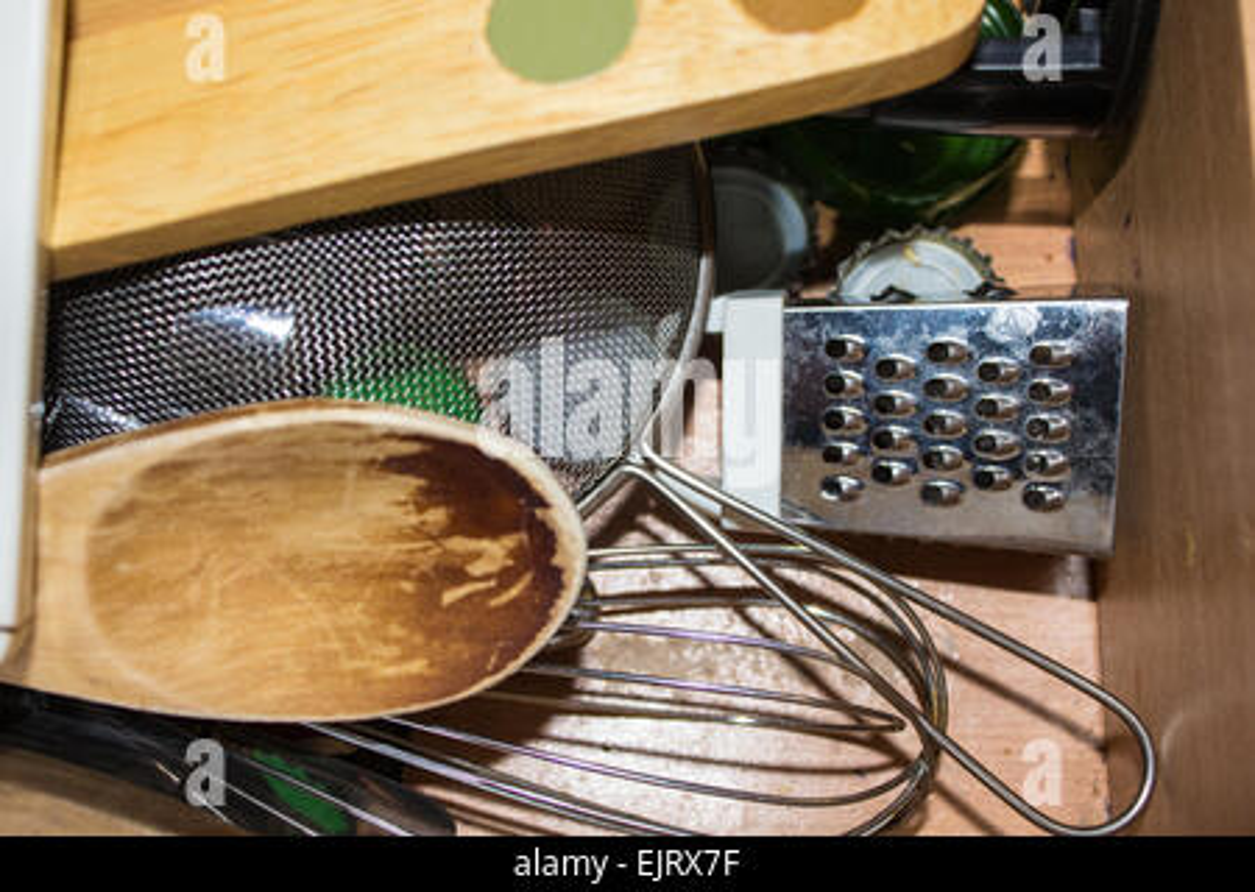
Question: The cheese grater width (mm)? Don't use digits.
Answer: forty-six millimetres

Question: Give the depth of the kitchen utensil located at (522, 335) relative to the camera. In mm, please. Don't use digits.
Answer: three hundred twenty-six millimetres

Question: Estimate the real-world distance between the kitchen utensil located at (522, 335) and the cheese grater located at (930, 416). In mm, please. Don't use digits.
Answer: eighty-one millimetres

